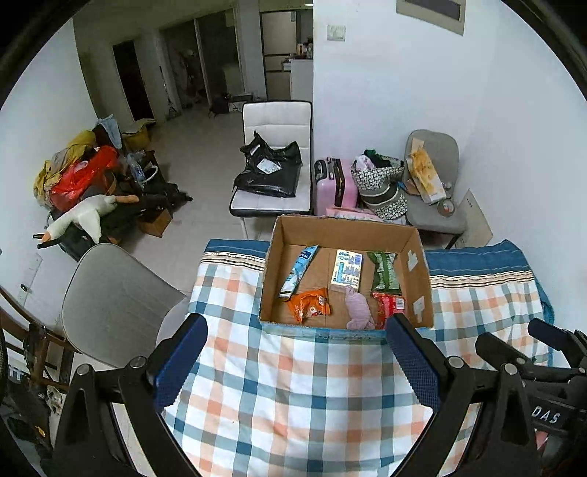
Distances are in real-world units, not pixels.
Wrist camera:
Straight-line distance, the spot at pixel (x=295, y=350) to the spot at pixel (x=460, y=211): 128.4cm.
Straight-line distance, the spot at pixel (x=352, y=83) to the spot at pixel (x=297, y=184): 65.8cm.
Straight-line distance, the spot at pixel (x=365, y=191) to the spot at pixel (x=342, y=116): 45.8cm.
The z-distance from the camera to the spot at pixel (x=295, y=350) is 44.1cm.
